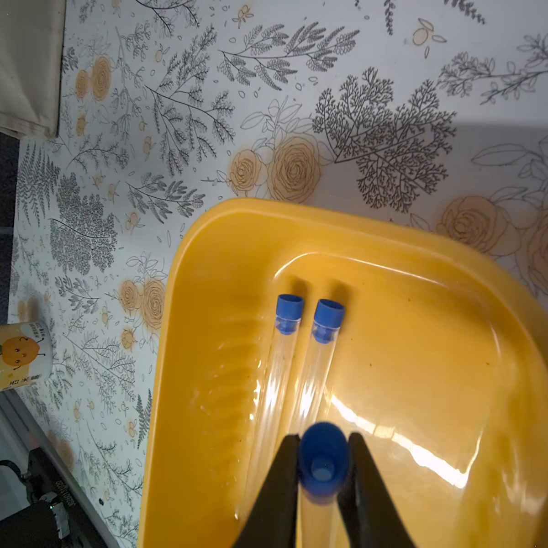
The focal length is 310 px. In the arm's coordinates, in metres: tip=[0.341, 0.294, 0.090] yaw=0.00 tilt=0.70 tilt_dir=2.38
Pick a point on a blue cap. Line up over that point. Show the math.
Blue cap: at (324, 451)
Where the gripper would land: (320, 451)
Gap right in the picture ≈ 0.006 m
Gap up in the picture ≈ 0.005 m
Picture right, in the arm's axes = (cos(yaw), sin(yaw)) = (cos(0.00), sin(0.00)) = (1.000, 0.000)
Picture up, in the arm's axes = (-sin(yaw), cos(yaw)) = (0.000, 1.000)
Move = gap right · picture right + gap up · picture up = 0.006 · (1.000, 0.000) + 0.005 · (0.000, 1.000) = (0.006, 0.005) m
Target = tip + move = (0.341, 0.294) + (0.006, 0.005) = (0.347, 0.299) m
Distance to move = √(0.006² + 0.005²) = 0.008 m
Lined up to begin with (within 0.02 m)? 0.008 < 0.02, so yes
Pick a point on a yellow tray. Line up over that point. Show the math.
Yellow tray: at (452, 381)
Where the gripper would land: (320, 451)
Gap right in the picture ≈ 0.028 m
Gap up in the picture ≈ 0.006 m
Picture right, in the arm's axes = (cos(yaw), sin(yaw)) = (cos(0.00), sin(0.00)) = (1.000, 0.000)
Picture up, in the arm's axes = (-sin(yaw), cos(yaw)) = (0.000, 1.000)
Move = gap right · picture right + gap up · picture up = 0.028 · (1.000, 0.000) + 0.006 · (0.000, 1.000) = (0.028, 0.006) m
Target = tip + move = (0.341, 0.294) + (0.028, 0.006) = (0.369, 0.300) m
Distance to move = √(0.028² + 0.006²) = 0.029 m
Lined up to begin with (within 0.02 m)? 0.029 ≥ 0.02, so no
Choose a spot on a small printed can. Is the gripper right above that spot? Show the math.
Small printed can: at (5, 352)
Where the gripper would land: (320, 451)
Gap right in the picture ≈ -0.436 m
Gap up in the picture ≈ -0.032 m (measured parallel to the ground, though from here the point appears above the landing spot)
Picture right, in the arm's axes = (cos(yaw), sin(yaw)) = (cos(0.00), sin(0.00)) = (1.000, 0.000)
Picture up, in the arm's axes = (-sin(yaw), cos(yaw)) = (0.000, 1.000)
Move = gap right · picture right + gap up · picture up = -0.436 · (1.000, 0.000) + (-0.032) · (0.000, 1.000) = (-0.436, -0.032) m
Target = tip + move = (0.341, 0.294) + (-0.436, -0.032) = (-0.095, 0.262) m
Distance to move = √((-0.436)² + (-0.032)²) = 0.437 m
Lined up (within 0.02 m)? 0.437 ≥ 0.02, so no
